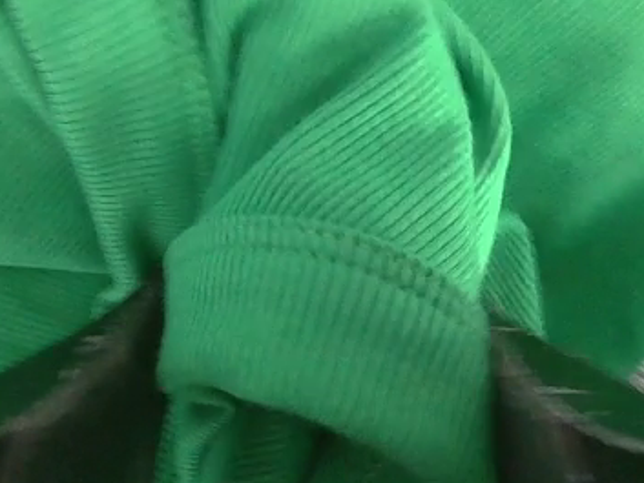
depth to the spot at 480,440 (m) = 0.094
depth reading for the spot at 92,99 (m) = 0.102
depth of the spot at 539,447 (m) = 0.080
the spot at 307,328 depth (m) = 0.091
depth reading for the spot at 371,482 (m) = 0.102
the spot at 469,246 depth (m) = 0.099
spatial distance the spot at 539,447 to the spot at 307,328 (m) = 0.030
